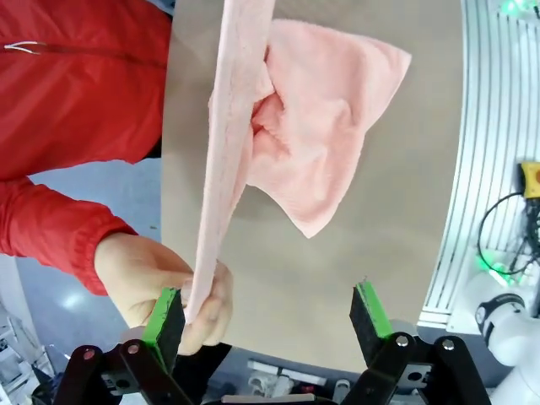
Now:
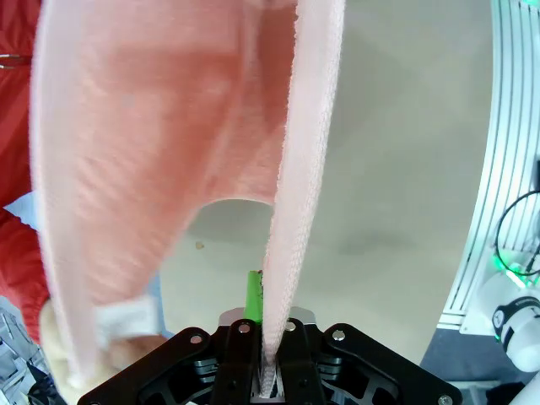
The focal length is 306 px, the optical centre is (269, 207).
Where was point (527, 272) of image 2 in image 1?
[510, 271]
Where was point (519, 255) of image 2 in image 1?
[502, 255]
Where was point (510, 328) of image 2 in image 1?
[490, 323]
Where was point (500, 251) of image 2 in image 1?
[483, 251]
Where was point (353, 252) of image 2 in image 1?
[336, 248]
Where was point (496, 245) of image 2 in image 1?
[478, 246]
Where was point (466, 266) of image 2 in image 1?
[449, 266]
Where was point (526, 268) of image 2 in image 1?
[509, 267]
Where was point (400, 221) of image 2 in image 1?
[378, 219]
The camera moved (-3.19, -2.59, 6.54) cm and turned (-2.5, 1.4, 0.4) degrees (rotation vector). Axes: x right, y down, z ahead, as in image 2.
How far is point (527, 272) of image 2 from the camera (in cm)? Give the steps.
In image 1: (510, 271)
Lens distortion: too large to triangulate
Depth ≈ 52.2 cm
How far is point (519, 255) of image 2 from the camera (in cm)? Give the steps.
In image 1: (502, 255)
Lens distortion: too large to triangulate
Depth ≈ 55.7 cm
